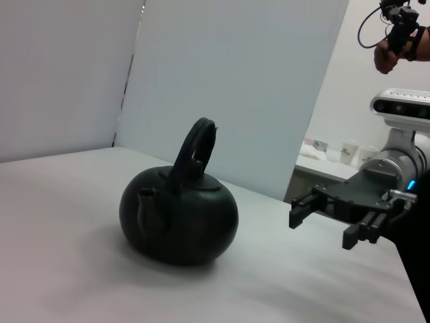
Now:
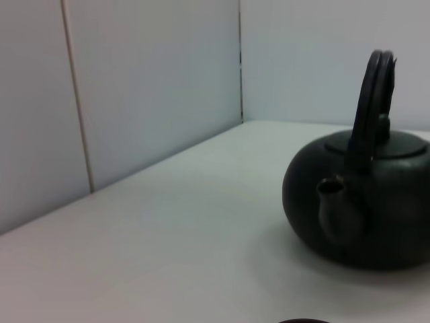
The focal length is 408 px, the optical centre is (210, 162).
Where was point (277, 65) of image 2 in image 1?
[154, 108]
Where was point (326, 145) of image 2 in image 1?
[159, 171]
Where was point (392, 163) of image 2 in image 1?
[194, 192]
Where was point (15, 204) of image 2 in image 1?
out of view
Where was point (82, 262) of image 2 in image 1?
out of view
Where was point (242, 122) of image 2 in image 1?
[112, 146]
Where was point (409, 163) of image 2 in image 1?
[204, 194]
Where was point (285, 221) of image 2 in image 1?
[119, 222]
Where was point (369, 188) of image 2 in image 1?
[174, 204]
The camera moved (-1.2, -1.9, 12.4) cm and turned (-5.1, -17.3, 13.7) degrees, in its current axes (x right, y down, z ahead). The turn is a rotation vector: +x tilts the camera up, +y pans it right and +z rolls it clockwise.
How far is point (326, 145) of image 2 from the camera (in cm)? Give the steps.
In image 1: (159, 171)
Lens distortion: small
Without the rotation = (159, 171) rotated by (5.1, 17.3, -13.7) degrees = (281, 132)
Disparity in x = 281 − 326 = -45 px
Pixels from centre = 281 − 210 = 71 px
Depth = (focal length × move right − pixels from centre × move ahead) / disparity = (408 × (-1.2) − 71 × 12.4) / (-45) = (-489.6 − 880.4) / (-45) = -1370 / (-45) = 30.4 cm
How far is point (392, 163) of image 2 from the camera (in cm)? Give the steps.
In image 1: (194, 192)
Lens distortion: small
Without the rotation = (194, 192) rotated by (5.1, 17.3, -13.7) degrees = (322, 144)
Disparity in x = 322 − 392 = -70 px
Pixels from centre = 322 − 210 = 112 px
Depth = (focal length × move right − pixels from centre × move ahead) / disparity = (408 × (-1.2) − 112 × 12.4) / (-70) = (-489.6 − 1388.8) / (-70) = -1878.4 / (-70) = 26.8 cm
